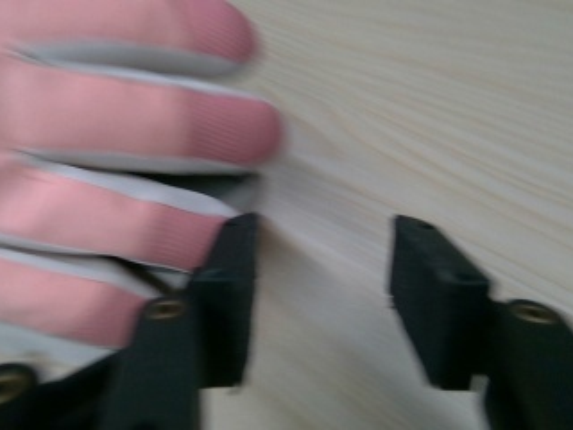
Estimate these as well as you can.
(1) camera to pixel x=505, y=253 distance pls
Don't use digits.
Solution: sixteen centimetres
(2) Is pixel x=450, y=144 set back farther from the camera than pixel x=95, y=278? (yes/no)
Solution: yes
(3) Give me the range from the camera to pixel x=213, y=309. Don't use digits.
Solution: seven centimetres
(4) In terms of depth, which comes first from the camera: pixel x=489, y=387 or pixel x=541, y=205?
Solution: pixel x=489, y=387
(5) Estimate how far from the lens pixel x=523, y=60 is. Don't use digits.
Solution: twenty-two centimetres
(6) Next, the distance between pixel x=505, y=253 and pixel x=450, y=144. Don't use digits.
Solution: six centimetres
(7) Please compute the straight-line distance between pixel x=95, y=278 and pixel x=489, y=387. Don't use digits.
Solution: nine centimetres
